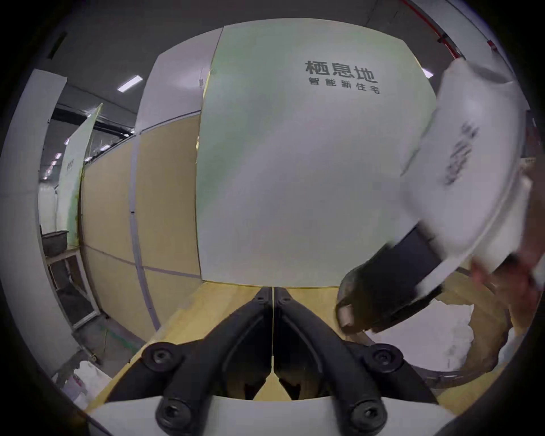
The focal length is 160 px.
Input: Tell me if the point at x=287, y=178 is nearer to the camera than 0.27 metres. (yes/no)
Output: No.
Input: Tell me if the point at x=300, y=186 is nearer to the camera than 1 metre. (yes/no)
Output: Yes.
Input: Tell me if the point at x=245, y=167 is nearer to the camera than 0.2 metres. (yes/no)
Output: No.
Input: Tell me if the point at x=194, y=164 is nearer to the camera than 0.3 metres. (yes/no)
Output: No.
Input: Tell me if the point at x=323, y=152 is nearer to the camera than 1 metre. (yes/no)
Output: Yes.
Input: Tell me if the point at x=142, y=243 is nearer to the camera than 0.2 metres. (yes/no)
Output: No.
